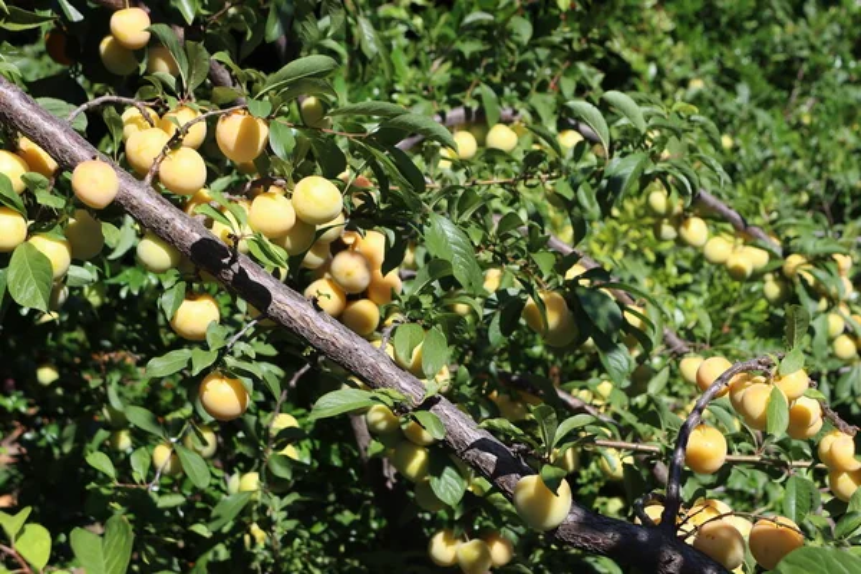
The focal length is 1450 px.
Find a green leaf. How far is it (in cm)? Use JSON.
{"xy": [454, 251], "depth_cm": 85.3}
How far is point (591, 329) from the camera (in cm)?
94.0
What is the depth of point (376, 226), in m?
0.89
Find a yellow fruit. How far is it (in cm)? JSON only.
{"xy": [541, 502], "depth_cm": 77.0}
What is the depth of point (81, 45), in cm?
101.8
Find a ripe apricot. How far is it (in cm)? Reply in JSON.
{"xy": [774, 541], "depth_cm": 82.2}
